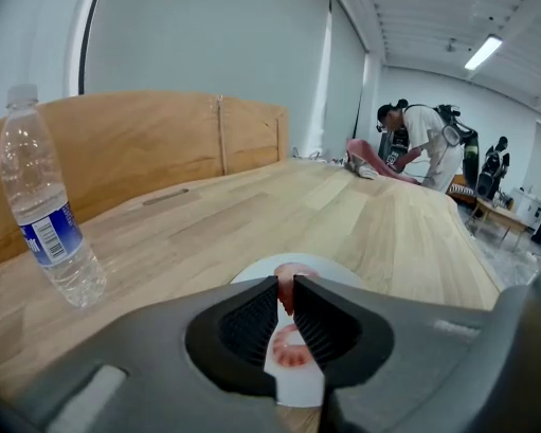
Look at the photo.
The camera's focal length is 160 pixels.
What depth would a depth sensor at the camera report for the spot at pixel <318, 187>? Looking through the camera, the spot at pixel <318, 187> is about 44.4cm away.
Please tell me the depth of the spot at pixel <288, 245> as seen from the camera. By my estimate, the spot at pixel <288, 245> is 23.6cm from the camera.
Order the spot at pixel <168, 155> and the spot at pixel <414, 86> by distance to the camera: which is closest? Between the spot at pixel <168, 155> and the spot at pixel <414, 86>, the one more in the foreground is the spot at pixel <168, 155>.
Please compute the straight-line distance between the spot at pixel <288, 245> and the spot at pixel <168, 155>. The 3D distance between the spot at pixel <288, 245> and the spot at pixel <168, 155> comes to 41.4cm.
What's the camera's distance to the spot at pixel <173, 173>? The spot at pixel <173, 173> sits 43.1cm from the camera.
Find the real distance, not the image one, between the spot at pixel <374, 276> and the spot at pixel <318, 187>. Straight-line distance, the spot at pixel <374, 276> to the spot at pixel <318, 187>: 31.5cm.
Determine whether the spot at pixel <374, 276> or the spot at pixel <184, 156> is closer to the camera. Between the spot at pixel <184, 156> and the spot at pixel <374, 276>, the nearer to the camera turns out to be the spot at pixel <374, 276>.
